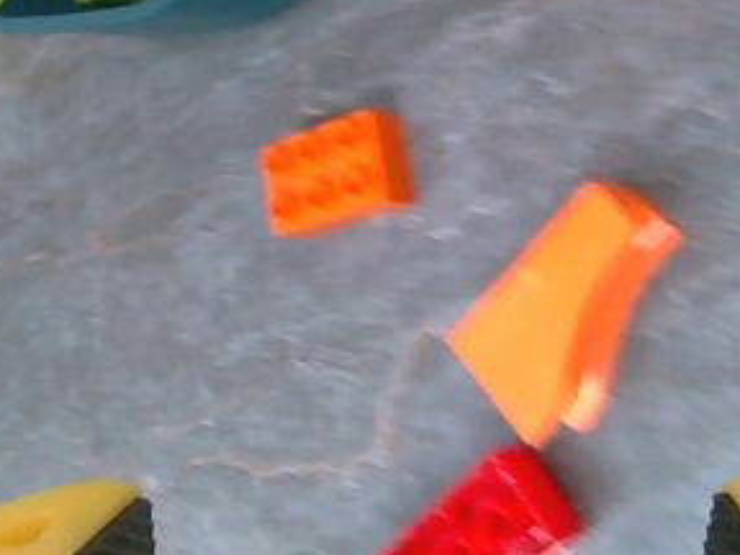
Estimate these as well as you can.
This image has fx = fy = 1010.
Prompt: Using column numbers that increase to the right, is the column of the red brick at (474, 551) the smaller number compared with the orange brick at (337, 170)?
Response: no

Prompt: Compared with the red brick at (474, 551), does the orange wedge have more room between it and the photo's bottom edge?
Response: yes

Prompt: If something struck the orange wedge on its left as seen in the photo, would the orange wedge move toward the edge or the middle of the frame?
Response: the edge

Prompt: Looking at the front of a transparency of this image, is the orange wedge on the left or right of the orange brick at (337, 170)?
Response: right

Prompt: In a coordinate system for this image where y increases upward, would the orange wedge get a lower y value than the red brick at (474, 551)?
Response: no

